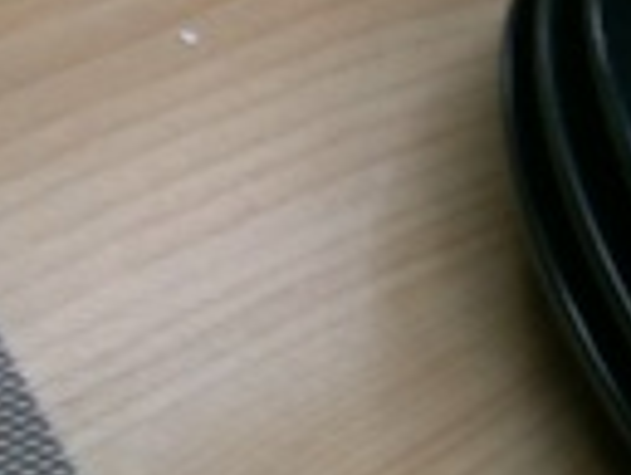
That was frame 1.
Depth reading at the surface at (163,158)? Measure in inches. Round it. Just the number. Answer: 8
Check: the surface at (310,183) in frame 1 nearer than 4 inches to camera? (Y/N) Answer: N.
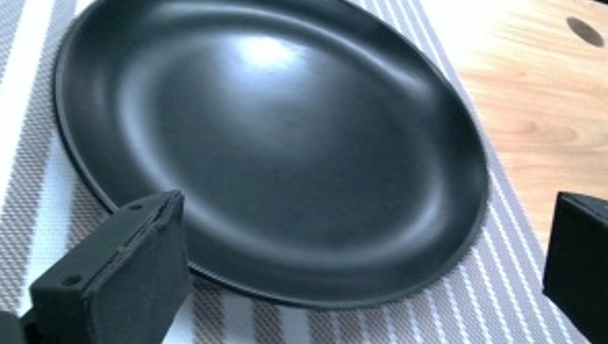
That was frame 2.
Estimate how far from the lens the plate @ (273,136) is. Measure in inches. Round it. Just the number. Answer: 9
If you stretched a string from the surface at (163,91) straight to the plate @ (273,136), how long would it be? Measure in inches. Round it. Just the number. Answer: 2
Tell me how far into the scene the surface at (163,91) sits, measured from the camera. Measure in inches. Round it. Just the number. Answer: 9
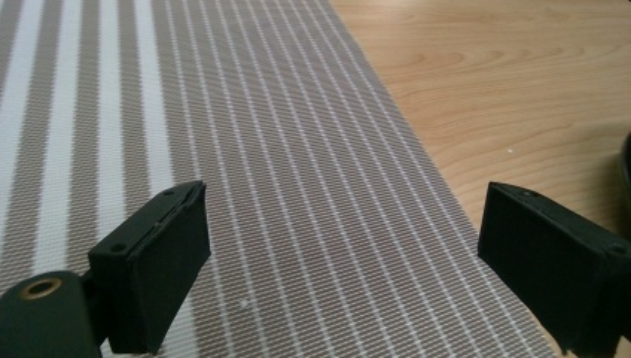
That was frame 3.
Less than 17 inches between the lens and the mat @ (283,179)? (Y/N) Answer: Y.
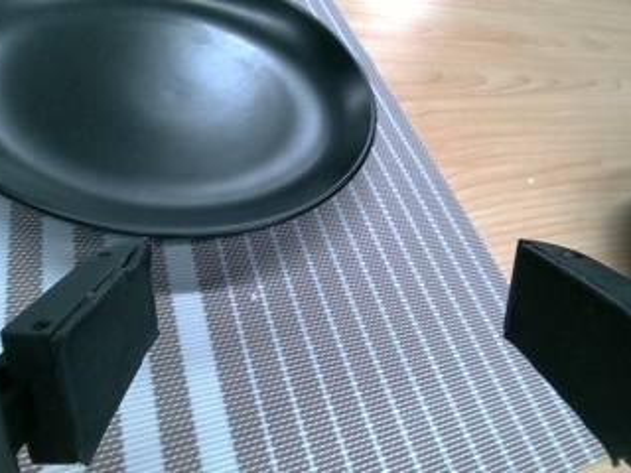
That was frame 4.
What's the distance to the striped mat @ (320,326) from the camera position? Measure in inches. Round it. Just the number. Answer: 7
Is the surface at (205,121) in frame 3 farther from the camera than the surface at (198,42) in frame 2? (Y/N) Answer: N.
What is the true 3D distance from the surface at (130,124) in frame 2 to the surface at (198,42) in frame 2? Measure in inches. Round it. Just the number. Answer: 3
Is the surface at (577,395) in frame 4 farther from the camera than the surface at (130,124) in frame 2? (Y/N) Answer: N.
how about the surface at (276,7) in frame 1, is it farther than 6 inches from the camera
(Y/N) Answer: Y.
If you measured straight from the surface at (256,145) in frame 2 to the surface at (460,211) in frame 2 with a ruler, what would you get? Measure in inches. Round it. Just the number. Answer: 4
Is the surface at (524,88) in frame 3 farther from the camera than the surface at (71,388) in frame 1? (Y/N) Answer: Y.
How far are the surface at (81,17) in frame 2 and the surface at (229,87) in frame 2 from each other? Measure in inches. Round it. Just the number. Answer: 3
